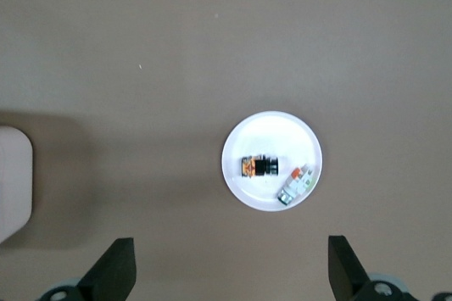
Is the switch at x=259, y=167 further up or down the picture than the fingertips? up
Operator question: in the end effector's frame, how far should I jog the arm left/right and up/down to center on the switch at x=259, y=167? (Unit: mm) right: 27 mm, then down: 69 mm
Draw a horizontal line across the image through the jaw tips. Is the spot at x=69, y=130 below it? no
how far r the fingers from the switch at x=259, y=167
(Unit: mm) 431 mm
